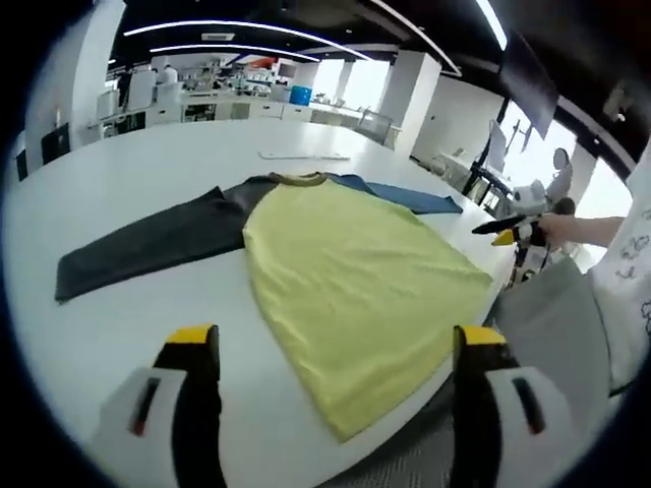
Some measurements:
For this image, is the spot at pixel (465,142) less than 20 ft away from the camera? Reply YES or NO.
YES
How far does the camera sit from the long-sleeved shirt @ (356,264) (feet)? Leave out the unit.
0.9
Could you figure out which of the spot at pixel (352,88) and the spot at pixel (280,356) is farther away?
spot at pixel (352,88)
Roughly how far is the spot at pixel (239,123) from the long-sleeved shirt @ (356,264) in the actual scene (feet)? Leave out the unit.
3.0
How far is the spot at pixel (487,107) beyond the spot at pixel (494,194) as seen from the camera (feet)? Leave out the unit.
4.8
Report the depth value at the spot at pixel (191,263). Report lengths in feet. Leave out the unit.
0.7
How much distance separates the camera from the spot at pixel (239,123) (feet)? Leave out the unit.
2.7
